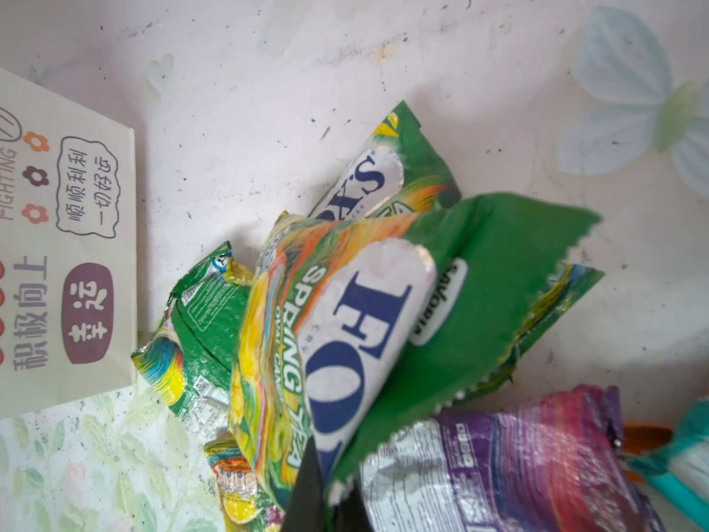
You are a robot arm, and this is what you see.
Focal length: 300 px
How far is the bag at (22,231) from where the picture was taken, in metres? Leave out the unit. 0.177
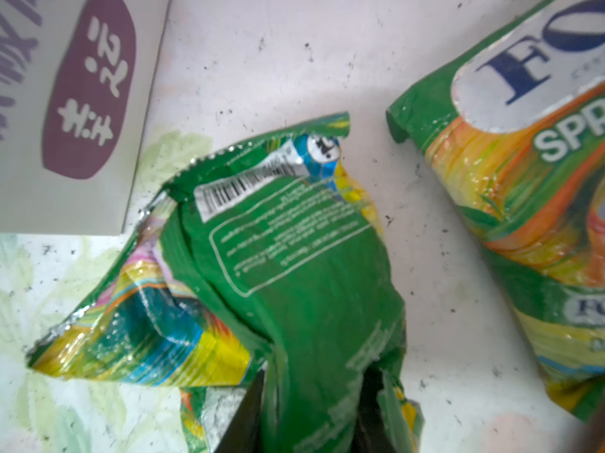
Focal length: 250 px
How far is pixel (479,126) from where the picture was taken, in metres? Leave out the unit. 0.093
